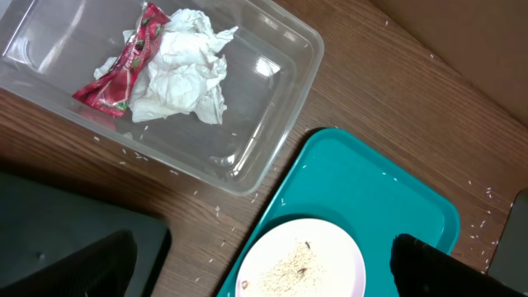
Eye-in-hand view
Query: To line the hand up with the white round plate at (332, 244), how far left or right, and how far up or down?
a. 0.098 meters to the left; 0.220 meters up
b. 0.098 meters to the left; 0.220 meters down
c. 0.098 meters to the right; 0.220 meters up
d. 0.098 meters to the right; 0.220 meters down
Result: d
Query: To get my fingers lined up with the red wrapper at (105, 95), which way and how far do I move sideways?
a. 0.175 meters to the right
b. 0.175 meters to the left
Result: b
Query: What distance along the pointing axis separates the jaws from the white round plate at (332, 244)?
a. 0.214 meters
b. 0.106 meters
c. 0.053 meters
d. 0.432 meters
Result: a
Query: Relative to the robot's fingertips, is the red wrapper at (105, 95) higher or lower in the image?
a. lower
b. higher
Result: b
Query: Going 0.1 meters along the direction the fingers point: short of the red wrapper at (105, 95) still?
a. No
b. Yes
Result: b
